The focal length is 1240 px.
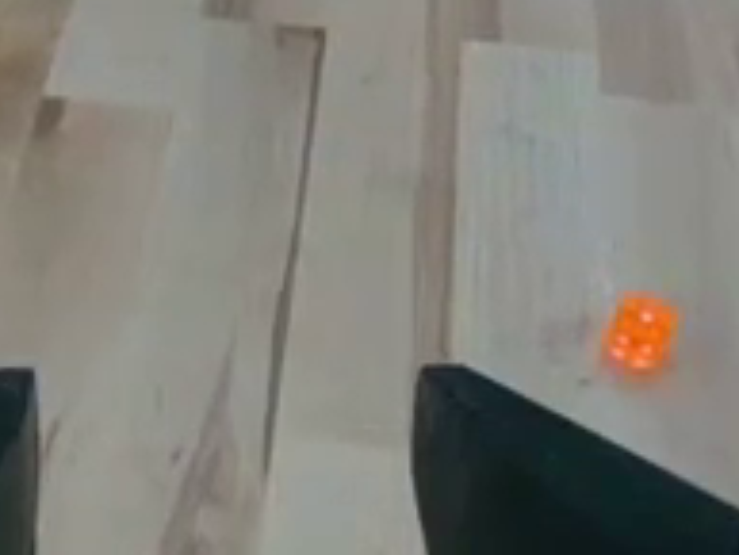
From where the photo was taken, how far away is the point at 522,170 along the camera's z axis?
38.3 cm

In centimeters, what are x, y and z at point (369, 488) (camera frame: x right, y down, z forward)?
(-0.2, 5.1, 31.5)

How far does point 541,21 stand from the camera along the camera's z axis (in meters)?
0.43

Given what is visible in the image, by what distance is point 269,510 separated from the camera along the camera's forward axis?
308 millimetres

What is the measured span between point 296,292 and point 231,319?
0.066 feet

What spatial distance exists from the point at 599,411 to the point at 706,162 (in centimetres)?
9.8

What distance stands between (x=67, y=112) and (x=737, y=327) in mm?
203

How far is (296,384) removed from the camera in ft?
1.08

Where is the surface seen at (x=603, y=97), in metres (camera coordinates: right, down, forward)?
(0.070, -0.057, 0.405)

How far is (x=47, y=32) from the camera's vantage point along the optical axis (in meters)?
0.40

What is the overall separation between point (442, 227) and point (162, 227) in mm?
80

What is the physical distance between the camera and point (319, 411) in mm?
326

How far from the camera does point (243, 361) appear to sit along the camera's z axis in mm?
332

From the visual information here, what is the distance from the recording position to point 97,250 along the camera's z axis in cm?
35.0

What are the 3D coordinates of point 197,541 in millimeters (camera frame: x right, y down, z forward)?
(-42, 63, 301)

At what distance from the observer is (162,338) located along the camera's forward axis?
33.4cm

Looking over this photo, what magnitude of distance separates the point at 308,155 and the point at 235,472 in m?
0.11
